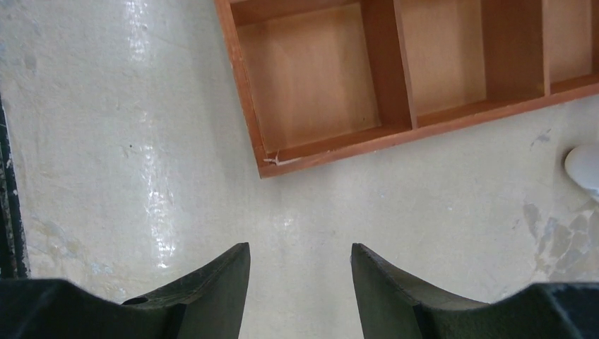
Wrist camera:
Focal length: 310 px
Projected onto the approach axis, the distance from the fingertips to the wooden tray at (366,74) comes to 112 mm.
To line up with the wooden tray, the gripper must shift right.
